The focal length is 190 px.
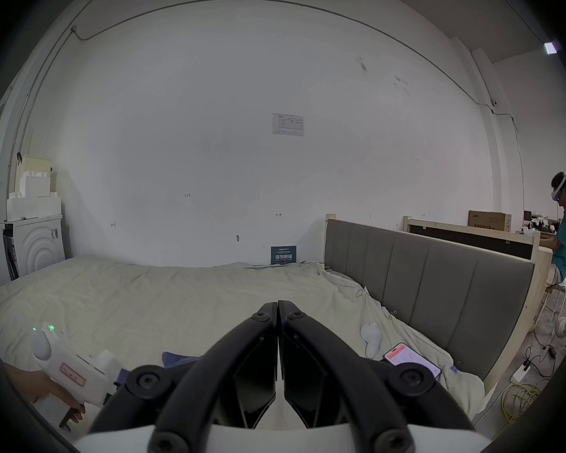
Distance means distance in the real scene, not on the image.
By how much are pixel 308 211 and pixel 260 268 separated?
51.0cm

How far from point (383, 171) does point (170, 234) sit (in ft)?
5.623

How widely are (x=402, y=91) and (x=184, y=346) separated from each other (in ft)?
8.268

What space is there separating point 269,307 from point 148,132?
1476mm

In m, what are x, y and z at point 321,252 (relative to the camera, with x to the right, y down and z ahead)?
(0.286, 0.194, 1.340)

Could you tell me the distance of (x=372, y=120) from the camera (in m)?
1.310

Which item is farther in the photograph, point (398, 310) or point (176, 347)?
point (398, 310)

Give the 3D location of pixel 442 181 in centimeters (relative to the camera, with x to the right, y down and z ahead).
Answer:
(182.1, -50.5, 157.1)

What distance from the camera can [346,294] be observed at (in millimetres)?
724

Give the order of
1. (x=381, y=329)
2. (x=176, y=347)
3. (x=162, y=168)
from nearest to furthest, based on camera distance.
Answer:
(x=176, y=347)
(x=381, y=329)
(x=162, y=168)

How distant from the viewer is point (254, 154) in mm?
1167

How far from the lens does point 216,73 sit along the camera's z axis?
1.016m

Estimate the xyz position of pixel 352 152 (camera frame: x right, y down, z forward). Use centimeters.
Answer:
(54.2, -56.9, 130.5)

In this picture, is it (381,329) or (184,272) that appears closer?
(381,329)

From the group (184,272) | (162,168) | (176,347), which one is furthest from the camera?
(162,168)

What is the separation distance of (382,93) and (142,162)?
2126mm

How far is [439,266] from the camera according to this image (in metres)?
0.385

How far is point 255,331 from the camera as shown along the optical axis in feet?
0.240

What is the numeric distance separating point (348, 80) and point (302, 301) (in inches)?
67.79

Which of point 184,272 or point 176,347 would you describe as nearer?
point 176,347

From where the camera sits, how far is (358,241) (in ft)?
2.706

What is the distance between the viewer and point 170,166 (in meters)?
1.059

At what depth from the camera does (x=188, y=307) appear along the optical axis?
24.42 inches
